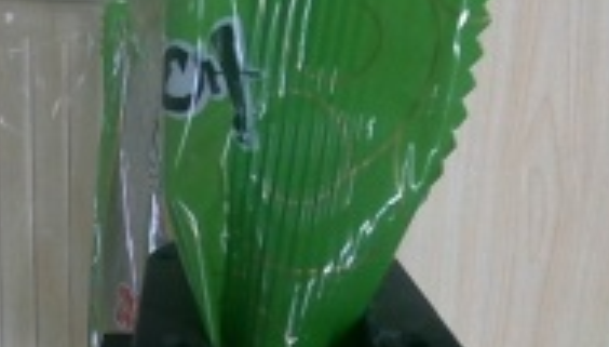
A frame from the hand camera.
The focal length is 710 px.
| the green packet at (296, 121) depth value | 8 centimetres |
| the spot at (241, 235) depth estimate | 8 centimetres |
| farther from lens, the spot at (448, 254) or the spot at (4, 309) | the spot at (448, 254) |
